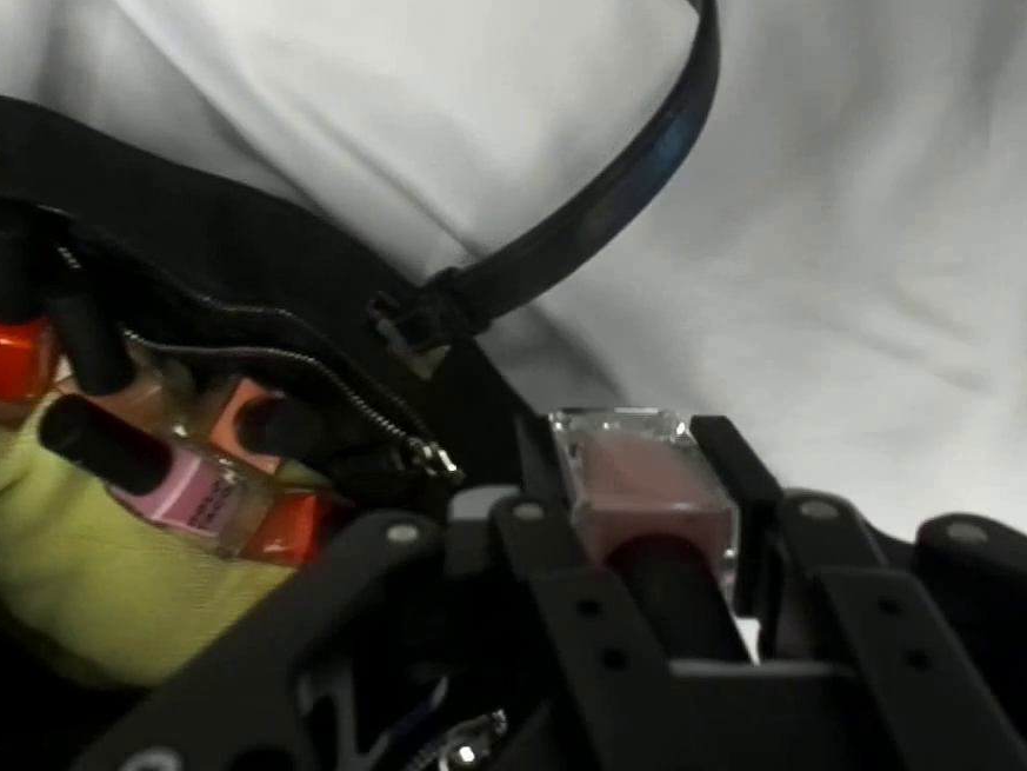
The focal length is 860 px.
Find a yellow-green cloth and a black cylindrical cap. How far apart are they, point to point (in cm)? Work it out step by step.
Yellow-green cloth: at (115, 596), depth ~ 28.7 cm
Black cylindrical cap: at (120, 454), depth ~ 24.3 cm
Gap across the image ~ 5.6 cm
Depth gap = 28.7 - 24.3 = 4.4 cm
Straight-line distance = sqrt(gap across the image**2 + depth gap**2) = sqrt(5.6**2 + 4.4**2) = 7.1 cm
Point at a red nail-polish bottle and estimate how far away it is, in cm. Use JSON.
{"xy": [6, 354], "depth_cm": 25.9}
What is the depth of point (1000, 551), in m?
0.116
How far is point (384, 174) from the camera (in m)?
0.277
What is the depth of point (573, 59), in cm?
25.3
